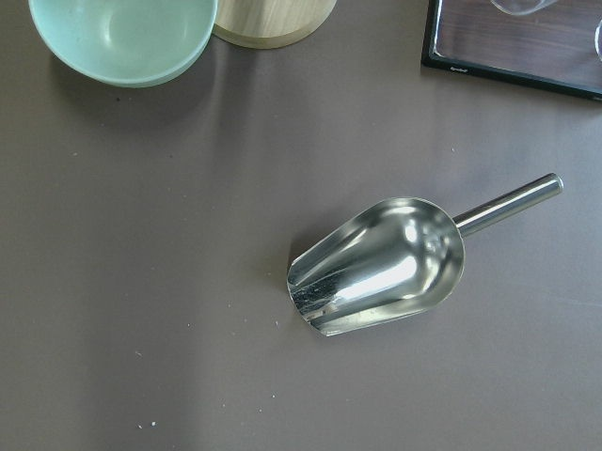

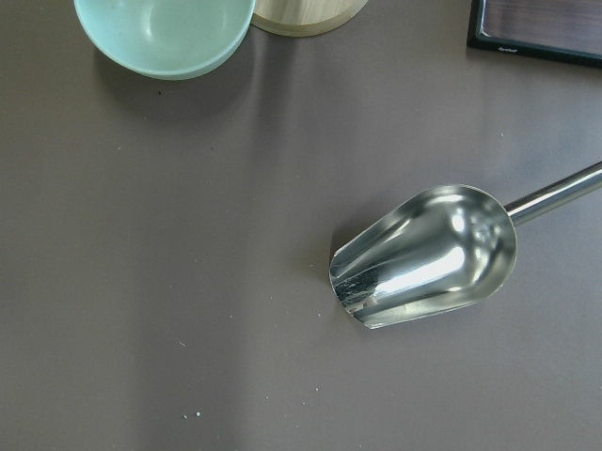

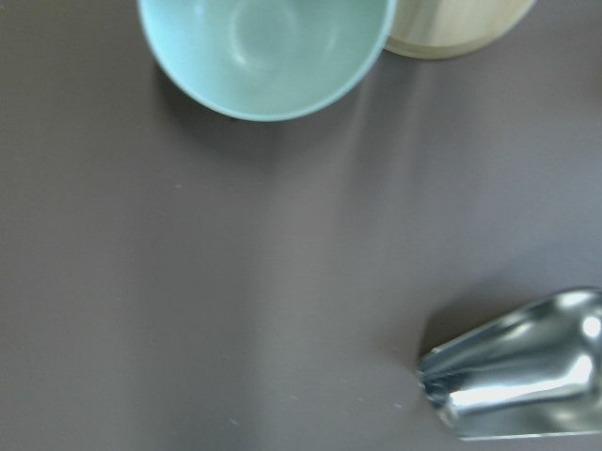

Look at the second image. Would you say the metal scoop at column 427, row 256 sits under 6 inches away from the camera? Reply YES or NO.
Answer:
NO
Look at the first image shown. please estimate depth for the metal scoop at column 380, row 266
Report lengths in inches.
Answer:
Close to 14.4 inches.
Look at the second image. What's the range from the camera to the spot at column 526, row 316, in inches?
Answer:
14.9 inches from the camera.
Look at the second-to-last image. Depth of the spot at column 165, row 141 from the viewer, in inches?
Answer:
14.6 inches from the camera.
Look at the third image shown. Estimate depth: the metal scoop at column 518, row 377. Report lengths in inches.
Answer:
Somewhere near 11.4 inches.
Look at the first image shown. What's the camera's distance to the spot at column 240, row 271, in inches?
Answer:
It's 14.8 inches away.
